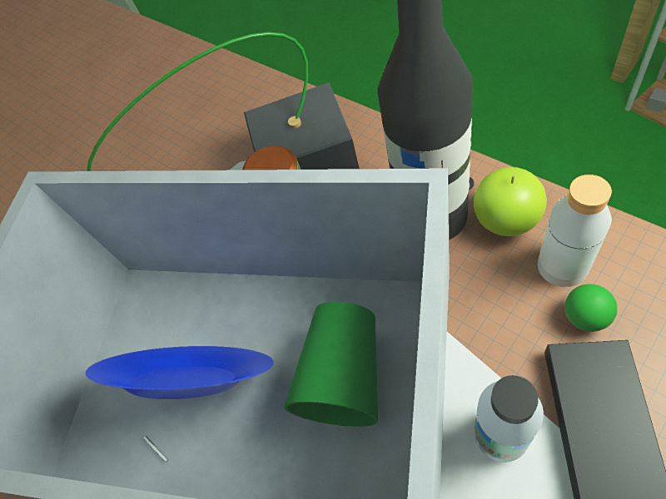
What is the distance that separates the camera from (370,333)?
0.469 metres

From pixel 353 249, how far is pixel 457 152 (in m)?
0.130

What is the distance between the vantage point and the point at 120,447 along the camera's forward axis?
516 millimetres

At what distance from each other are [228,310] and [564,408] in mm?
337

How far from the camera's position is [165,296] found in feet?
1.952

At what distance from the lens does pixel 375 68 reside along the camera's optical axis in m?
1.983

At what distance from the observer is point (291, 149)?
58.4cm

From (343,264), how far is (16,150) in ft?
1.832

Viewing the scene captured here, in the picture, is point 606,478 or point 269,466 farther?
point 269,466

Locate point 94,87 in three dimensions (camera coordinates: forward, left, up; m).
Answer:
(0.820, 0.368, 0.250)

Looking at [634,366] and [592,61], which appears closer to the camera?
[634,366]

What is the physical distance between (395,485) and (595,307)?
0.229m

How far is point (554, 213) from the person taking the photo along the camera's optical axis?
1.492ft

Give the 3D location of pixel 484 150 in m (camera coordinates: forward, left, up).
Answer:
(1.694, -0.481, 0.314)

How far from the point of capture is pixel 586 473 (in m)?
0.413

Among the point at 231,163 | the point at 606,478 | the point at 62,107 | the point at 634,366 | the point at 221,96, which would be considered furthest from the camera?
the point at 62,107

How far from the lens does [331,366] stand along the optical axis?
1.430ft
